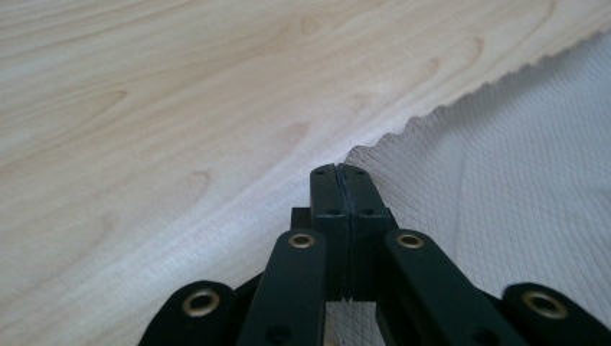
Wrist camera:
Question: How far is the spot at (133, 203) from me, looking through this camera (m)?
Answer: Roughly 0.130 m from the viewpoint.

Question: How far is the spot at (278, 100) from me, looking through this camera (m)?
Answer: Roughly 0.156 m from the viewpoint.

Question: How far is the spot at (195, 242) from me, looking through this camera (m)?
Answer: Roughly 0.124 m from the viewpoint.

